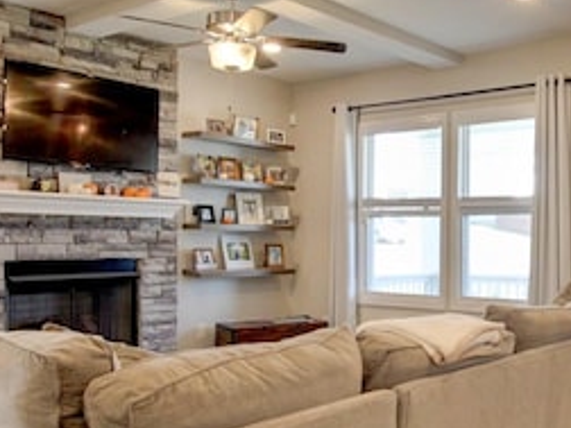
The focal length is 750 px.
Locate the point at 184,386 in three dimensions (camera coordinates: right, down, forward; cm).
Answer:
(-20, 36, 161)

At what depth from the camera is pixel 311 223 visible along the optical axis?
262 inches

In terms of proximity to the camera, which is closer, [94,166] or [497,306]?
[497,306]

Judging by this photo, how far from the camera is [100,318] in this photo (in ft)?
17.8

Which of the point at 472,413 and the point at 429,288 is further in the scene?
the point at 429,288

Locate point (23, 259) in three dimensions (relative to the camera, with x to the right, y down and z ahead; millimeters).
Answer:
(-1573, 287, 4998)

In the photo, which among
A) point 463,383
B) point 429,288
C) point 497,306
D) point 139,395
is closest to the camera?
point 139,395

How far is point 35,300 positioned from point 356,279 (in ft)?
8.03

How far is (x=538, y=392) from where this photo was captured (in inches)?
102

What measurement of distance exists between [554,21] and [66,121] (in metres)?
3.23

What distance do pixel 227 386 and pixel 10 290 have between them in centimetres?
360

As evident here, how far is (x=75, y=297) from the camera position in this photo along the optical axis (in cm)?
529

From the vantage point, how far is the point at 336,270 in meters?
6.33

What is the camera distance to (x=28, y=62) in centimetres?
506

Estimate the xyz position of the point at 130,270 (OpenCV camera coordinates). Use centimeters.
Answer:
(-104, 40, 548)

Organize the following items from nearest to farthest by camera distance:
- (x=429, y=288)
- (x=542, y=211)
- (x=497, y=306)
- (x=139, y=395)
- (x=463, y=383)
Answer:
(x=139, y=395), (x=463, y=383), (x=497, y=306), (x=542, y=211), (x=429, y=288)

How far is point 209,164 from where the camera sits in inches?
240

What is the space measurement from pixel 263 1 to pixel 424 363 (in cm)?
277

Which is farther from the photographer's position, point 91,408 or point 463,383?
point 463,383

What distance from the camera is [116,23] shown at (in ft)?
16.5

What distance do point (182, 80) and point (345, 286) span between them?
82.2 inches

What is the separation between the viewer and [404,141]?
6.13 metres

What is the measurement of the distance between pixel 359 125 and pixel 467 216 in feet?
4.23
